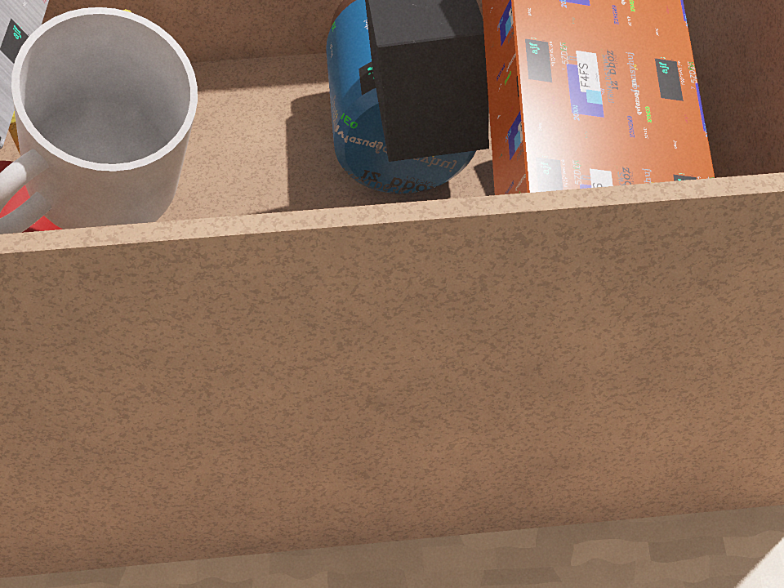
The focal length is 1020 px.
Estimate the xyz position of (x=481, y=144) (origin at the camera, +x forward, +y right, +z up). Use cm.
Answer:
(52.4, 4.6, 7.7)

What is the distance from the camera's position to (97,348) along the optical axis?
36.3 centimetres

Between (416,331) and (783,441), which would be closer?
(416,331)

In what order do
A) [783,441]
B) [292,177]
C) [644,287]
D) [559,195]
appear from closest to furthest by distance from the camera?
[559,195] < [644,287] < [783,441] < [292,177]

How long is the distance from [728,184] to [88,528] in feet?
1.020

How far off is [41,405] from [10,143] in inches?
14.07

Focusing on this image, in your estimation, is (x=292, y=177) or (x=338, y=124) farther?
(x=292, y=177)

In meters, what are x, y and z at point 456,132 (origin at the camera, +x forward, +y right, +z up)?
(0.518, 0.033, 0.082)

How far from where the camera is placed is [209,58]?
740 mm

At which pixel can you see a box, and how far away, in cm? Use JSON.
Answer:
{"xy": [429, 76], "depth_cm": 49.3}

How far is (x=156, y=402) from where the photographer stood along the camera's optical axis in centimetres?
39.0

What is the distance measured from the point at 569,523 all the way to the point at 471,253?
0.682 ft

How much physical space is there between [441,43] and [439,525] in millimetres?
229

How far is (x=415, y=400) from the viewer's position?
406 millimetres

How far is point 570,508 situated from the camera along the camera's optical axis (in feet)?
1.595

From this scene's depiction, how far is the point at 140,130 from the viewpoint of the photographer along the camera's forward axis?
0.507 meters

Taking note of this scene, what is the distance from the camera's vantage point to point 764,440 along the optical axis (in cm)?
45.4

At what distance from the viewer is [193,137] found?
2.255 ft
